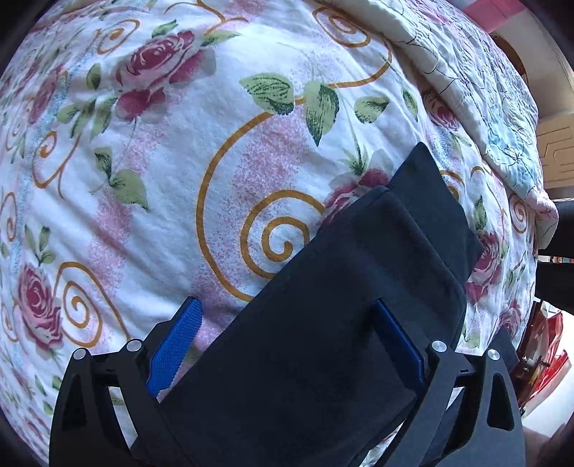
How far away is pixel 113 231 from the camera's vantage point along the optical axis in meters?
0.170

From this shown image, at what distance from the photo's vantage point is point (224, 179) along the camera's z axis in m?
0.180

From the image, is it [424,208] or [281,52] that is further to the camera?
[424,208]

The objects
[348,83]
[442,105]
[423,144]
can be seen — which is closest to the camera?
[348,83]

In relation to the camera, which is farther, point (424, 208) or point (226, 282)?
point (424, 208)

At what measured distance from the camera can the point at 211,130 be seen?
169 millimetres

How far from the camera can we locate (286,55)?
0.560 feet

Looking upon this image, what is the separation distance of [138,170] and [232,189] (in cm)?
9.5

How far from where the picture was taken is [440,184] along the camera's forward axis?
246mm

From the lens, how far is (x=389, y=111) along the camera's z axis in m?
0.217

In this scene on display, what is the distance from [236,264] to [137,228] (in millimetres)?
103

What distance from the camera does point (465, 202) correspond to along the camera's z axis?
0.279 meters

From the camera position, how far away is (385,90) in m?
0.213

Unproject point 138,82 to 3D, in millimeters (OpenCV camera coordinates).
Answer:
(-158, -167, 149)

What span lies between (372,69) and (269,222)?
236 mm

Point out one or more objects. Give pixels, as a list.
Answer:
- quilted pastel blanket [484, 82]
- pants [359, 305]

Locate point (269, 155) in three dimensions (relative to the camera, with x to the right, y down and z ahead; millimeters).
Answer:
(-16, -74, 185)

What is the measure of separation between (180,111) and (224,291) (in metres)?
0.174
